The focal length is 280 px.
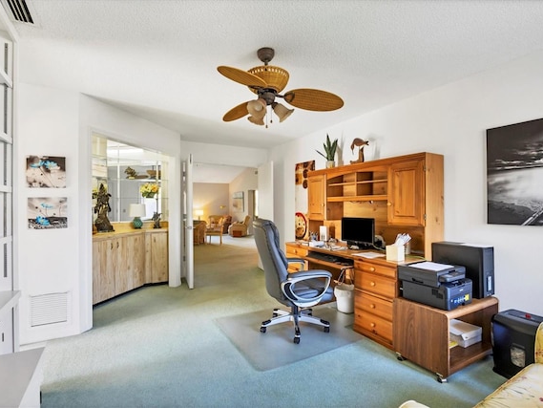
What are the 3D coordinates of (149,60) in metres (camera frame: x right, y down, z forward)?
(-1.03, -1.20, 2.35)

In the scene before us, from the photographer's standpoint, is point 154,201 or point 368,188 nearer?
point 368,188

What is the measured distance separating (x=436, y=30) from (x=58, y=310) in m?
4.09

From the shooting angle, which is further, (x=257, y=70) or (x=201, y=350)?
(x=201, y=350)

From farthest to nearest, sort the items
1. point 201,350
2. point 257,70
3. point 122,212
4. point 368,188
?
1. point 122,212
2. point 368,188
3. point 201,350
4. point 257,70

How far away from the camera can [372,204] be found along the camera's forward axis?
365 cm

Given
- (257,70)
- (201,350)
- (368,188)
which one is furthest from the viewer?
(368,188)

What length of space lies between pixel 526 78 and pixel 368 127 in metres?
1.59

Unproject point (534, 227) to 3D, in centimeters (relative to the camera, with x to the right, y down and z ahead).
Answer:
(208, 19, 231)

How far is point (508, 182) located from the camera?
2.42 meters

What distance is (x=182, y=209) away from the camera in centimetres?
493

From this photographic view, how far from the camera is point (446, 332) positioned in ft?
6.96

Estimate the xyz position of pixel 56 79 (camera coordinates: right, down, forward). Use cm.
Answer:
(-204, -118, 264)

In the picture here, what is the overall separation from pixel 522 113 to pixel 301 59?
1.86 m

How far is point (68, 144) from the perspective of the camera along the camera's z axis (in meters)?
2.89

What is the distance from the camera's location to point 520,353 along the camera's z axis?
6.92 feet

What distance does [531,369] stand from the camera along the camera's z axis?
163 centimetres

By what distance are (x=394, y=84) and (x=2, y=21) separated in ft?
10.0

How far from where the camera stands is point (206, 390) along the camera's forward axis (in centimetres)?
203

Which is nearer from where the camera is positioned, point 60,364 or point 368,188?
point 60,364

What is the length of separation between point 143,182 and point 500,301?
5.24 metres

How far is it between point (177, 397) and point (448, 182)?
300cm

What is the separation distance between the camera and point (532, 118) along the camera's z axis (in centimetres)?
231
